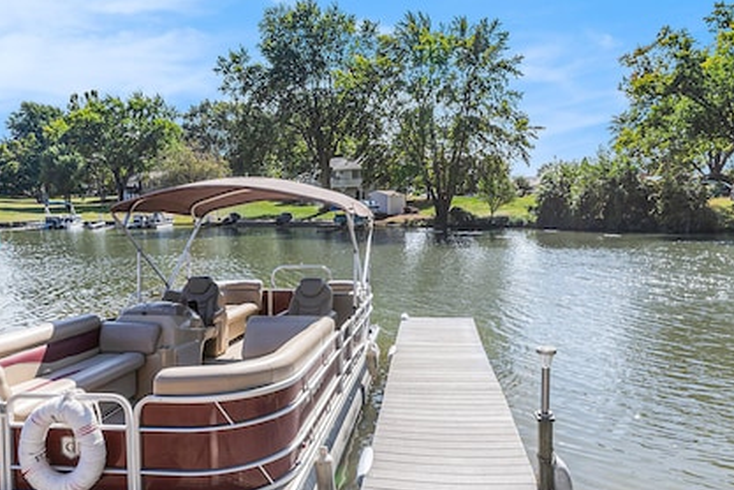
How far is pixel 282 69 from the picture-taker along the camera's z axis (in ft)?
166

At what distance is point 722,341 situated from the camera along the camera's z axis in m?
13.0

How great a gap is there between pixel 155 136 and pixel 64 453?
71.3 metres

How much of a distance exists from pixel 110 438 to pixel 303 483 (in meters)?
1.44

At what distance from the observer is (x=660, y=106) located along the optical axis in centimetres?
4290

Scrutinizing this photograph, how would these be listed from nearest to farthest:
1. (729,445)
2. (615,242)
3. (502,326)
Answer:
(729,445), (502,326), (615,242)

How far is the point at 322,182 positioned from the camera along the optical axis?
53.6m

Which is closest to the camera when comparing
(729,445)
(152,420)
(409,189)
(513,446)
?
(152,420)

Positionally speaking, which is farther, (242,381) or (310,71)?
(310,71)

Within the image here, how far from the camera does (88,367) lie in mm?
5729

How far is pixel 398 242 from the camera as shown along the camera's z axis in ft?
122

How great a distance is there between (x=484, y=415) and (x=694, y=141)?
42.8 m

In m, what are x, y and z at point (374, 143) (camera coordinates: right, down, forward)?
(0.61, -8.27, 51.91)

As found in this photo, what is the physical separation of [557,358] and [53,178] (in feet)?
238

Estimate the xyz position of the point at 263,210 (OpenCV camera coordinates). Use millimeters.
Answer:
(-10442, -3469, 64525)

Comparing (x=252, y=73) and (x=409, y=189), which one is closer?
(x=252, y=73)

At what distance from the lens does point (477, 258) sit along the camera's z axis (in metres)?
28.4

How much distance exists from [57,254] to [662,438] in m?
30.5

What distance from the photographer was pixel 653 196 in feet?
141

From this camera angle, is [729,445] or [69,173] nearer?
[729,445]

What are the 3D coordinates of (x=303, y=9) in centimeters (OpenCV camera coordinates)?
(-502, -1877, 5101)

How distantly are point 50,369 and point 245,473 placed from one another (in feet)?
7.71

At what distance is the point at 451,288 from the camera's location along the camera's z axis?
66.1ft
